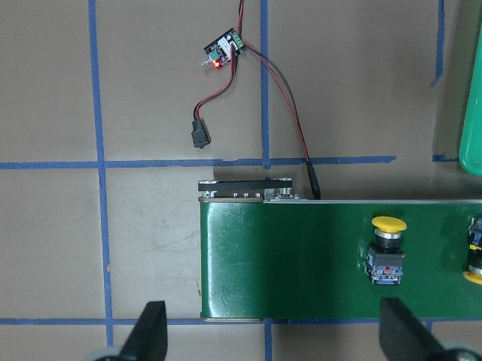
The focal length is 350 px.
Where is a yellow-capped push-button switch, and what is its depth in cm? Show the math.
Pixel: (388, 225)
Edge pixels: (372, 222), (406, 227)
Span in the image = sqrt((406 - 372)^2 + (227 - 222)^2) = 34 px
Real span: about 4.0 cm
Depth = focal length * real span / span in the image = 350 * 4.0 / 34 = 41.2 cm
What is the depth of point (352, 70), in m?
0.493
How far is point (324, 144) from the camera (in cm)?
50.3
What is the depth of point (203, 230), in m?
0.442
